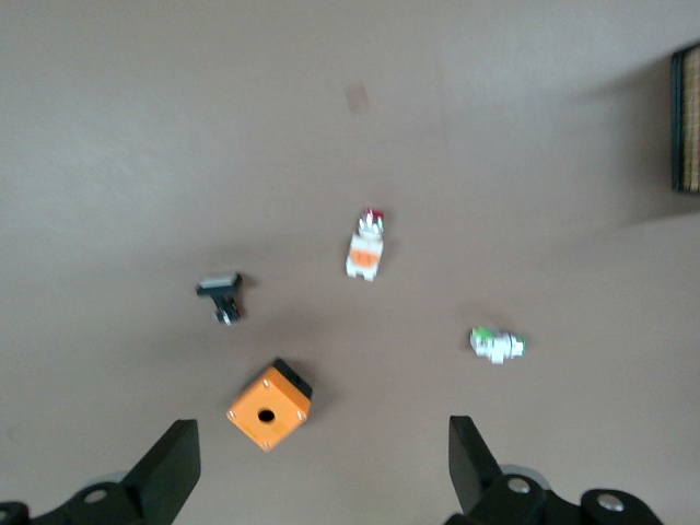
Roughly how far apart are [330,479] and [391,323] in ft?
0.861

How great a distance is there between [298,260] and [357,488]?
354 millimetres

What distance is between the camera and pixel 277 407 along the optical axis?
0.523 metres

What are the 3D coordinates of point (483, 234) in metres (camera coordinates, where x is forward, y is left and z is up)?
(0.520, -0.160, 0.040)

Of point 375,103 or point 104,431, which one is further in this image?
point 104,431

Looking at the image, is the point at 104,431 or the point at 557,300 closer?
the point at 557,300

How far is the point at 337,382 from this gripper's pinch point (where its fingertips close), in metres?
0.426

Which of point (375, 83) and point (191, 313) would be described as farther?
point (191, 313)

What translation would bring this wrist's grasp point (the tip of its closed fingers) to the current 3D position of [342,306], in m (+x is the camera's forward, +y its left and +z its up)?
(0.387, 0.003, 0.011)

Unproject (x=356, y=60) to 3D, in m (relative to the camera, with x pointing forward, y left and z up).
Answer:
(0.473, -0.003, 0.231)

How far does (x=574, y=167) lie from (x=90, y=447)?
76.5 centimetres

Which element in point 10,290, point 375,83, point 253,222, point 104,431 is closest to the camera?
point 375,83

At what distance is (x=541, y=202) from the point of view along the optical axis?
50.7cm

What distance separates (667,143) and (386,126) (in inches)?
12.78

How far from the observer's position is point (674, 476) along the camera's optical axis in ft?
1.957

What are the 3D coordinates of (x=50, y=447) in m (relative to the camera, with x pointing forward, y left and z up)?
(0.624, 0.449, -0.268)

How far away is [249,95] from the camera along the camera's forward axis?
0.486 metres

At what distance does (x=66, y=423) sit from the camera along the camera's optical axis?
0.612m

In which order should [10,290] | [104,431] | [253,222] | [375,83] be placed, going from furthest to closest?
[104,431] → [10,290] → [253,222] → [375,83]

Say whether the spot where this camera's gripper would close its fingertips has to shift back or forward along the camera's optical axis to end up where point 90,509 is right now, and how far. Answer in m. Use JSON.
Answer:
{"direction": "back", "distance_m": 0.066}

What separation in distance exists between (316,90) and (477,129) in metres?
0.190

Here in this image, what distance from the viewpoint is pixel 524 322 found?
0.547m

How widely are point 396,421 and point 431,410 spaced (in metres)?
0.051

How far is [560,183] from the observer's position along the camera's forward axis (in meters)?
0.500

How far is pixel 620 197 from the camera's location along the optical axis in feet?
1.646

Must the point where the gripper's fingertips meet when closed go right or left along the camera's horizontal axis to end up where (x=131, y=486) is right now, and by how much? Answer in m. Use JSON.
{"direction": "left", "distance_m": 0.049}

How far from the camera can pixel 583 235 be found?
20.29 inches
